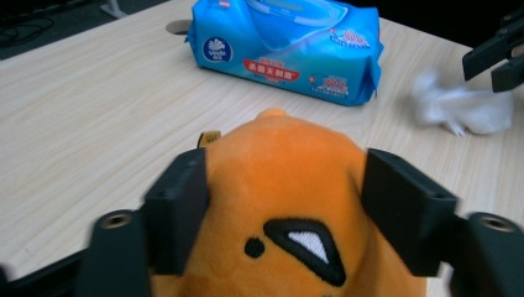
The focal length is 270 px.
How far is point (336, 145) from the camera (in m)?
0.116
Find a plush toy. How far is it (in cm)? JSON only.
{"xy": [292, 241], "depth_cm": 9.4}
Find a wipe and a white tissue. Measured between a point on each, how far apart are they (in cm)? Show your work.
Wipe: pixel (300, 46), depth ≈ 25.9 cm
White tissue: pixel (462, 108), depth ≈ 26.0 cm
Offset in the image plane ≈ 17.0 cm
Depth offset = 26.0 - 25.9 = 0.1 cm
Total distance = sqrt(offset in the image plane^2 + depth offset^2) = sqrt(17.0^2 + 0.1^2) = 17.0 cm
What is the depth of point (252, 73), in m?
0.295
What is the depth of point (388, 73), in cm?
34.1
